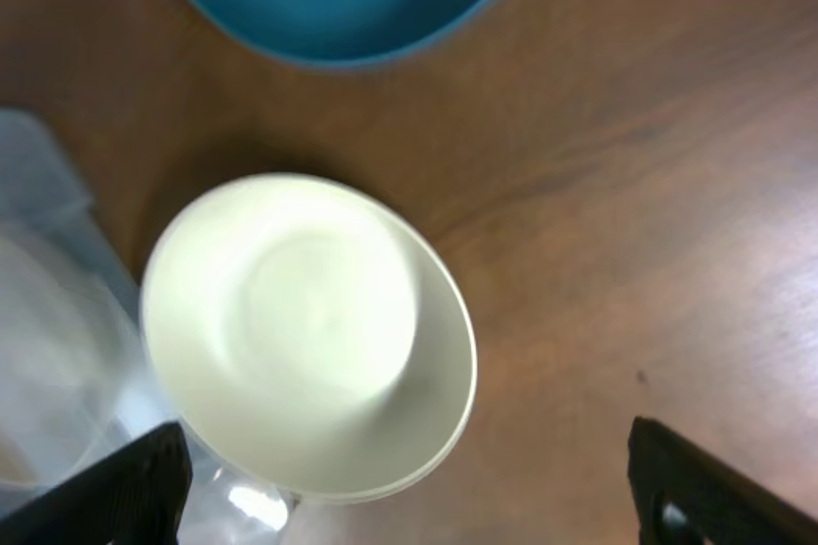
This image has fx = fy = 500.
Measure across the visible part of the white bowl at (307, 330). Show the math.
True span ≈ 20.0 cm
Edges: (148, 266), (470, 404)
Apparent span = sqrt((470 - 148)^2 + (404 - 266)^2) = 350 px
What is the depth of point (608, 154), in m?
0.26
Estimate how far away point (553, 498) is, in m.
0.33
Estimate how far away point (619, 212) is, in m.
0.27
